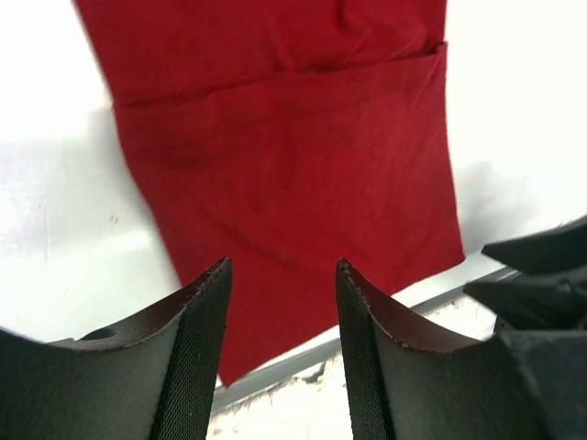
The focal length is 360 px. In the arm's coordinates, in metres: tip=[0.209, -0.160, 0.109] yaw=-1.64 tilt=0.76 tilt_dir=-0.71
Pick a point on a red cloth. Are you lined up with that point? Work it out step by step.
Red cloth: pixel (282, 124)
Going straight down, the gripper lands at: (210, 227)
Error right in the image: about 0.048 m
Error up in the image: about 0.064 m
Image right, in the arm's axes = (cos(yaw), sin(yaw)) = (cos(-1.64), sin(-1.64)) = (-0.069, -0.998)
Image up, in the arm's axes = (-sin(yaw), cos(yaw)) = (0.998, -0.069)
Move = error right * image right + error up * image up = 0.048 * (-0.069, -0.998) + 0.064 * (0.998, -0.069) = (0.061, -0.052) m
Target = tip + move = (0.209, -0.160) + (0.061, -0.052) = (0.270, -0.212) m
Distance to move = sqrt(0.061^2 + (-0.052)^2) = 0.080 m
Lined up (within 0.02 m)? 0.080 >= 0.02, so no
